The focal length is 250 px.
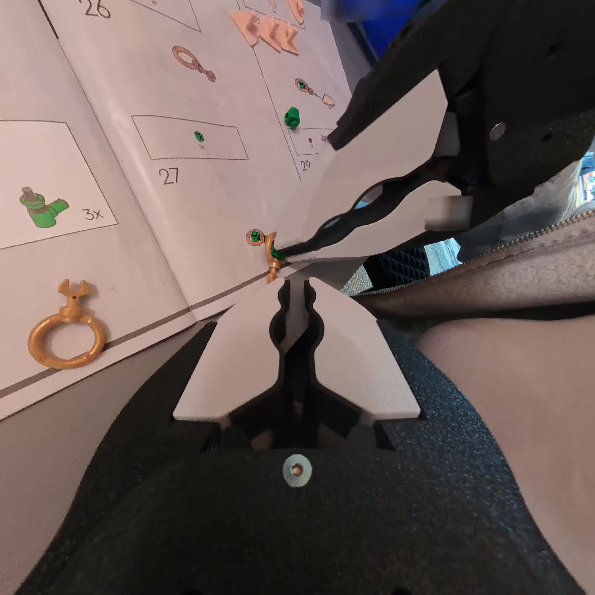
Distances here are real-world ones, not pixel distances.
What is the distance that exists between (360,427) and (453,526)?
2.2 cm

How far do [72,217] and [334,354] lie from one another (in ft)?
0.348

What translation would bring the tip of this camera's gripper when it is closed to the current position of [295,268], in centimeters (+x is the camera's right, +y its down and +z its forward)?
(-0.2, -0.9, 1.3)

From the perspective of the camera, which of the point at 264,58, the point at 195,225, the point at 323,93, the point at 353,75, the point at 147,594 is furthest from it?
the point at 353,75

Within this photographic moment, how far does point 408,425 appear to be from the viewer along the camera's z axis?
61 millimetres

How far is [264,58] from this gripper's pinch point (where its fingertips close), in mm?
143

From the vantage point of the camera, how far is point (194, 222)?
11.9 centimetres

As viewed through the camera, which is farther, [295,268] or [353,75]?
[353,75]

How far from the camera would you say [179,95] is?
120 millimetres

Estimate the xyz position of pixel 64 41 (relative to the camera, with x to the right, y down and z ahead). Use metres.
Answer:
(-0.088, -0.097, 0.094)

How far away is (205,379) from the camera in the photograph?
73 millimetres

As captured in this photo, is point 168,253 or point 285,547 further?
point 168,253

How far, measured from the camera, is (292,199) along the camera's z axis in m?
0.119

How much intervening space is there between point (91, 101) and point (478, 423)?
0.169 m

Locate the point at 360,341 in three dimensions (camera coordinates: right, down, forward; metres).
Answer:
(0.022, 0.015, 0.086)

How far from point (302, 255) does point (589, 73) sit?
12.4 cm

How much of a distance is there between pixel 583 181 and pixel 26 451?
3.810 m

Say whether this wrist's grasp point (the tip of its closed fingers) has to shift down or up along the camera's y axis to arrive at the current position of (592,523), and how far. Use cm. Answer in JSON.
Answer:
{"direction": "down", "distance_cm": 10.2}

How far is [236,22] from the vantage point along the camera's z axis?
14.5 centimetres

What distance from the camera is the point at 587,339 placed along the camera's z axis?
0.482ft

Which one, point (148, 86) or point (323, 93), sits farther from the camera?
point (323, 93)

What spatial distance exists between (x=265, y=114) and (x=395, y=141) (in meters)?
0.095

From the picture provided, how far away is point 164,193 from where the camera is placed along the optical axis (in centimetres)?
11.2

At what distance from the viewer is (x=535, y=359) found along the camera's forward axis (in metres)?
0.150

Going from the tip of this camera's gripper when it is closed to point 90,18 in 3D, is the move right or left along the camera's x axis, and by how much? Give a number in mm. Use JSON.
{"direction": "left", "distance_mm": 83}

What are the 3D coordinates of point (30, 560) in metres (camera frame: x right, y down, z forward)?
(-0.083, 0.082, 0.078)

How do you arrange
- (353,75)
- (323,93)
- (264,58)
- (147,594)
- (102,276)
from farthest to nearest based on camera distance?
(353,75), (323,93), (264,58), (102,276), (147,594)
